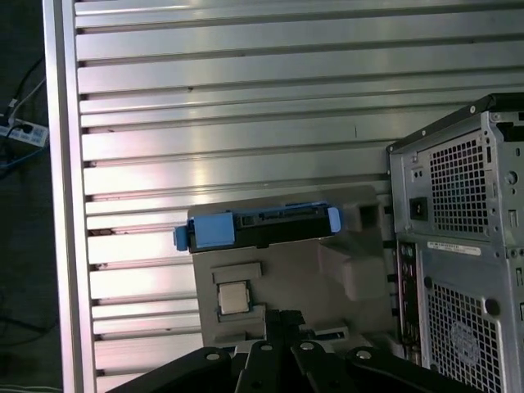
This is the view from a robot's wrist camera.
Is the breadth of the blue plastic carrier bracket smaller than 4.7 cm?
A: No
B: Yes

B

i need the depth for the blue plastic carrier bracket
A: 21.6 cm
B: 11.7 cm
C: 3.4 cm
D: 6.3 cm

A

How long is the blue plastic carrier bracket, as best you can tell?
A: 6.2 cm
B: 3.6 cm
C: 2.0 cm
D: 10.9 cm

D

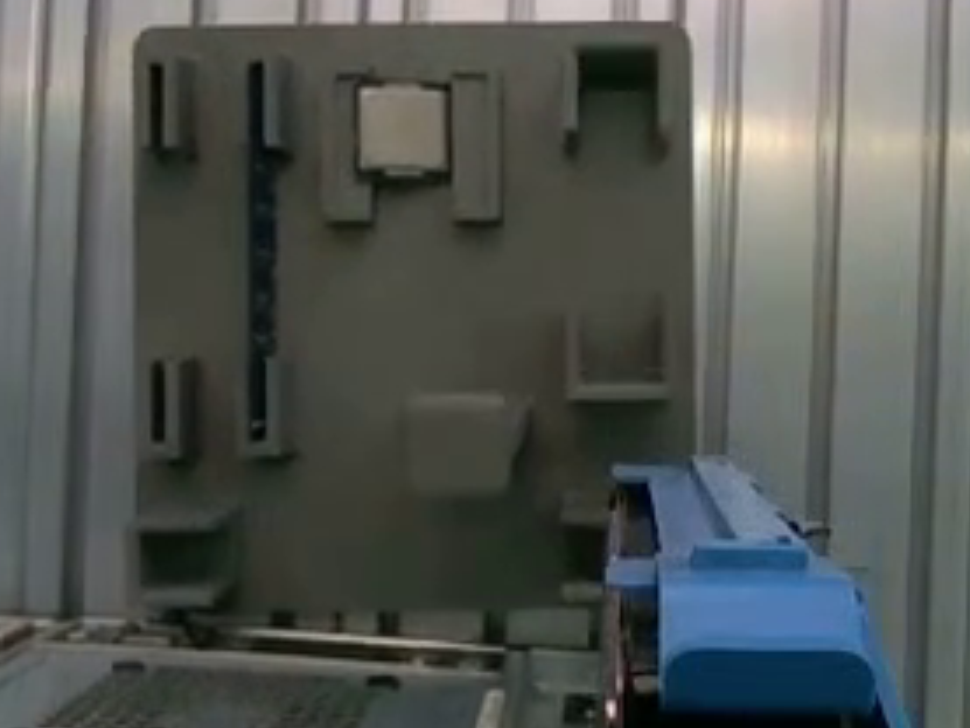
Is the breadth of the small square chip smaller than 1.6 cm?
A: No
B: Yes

A

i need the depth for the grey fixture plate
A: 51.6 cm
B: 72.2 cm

A

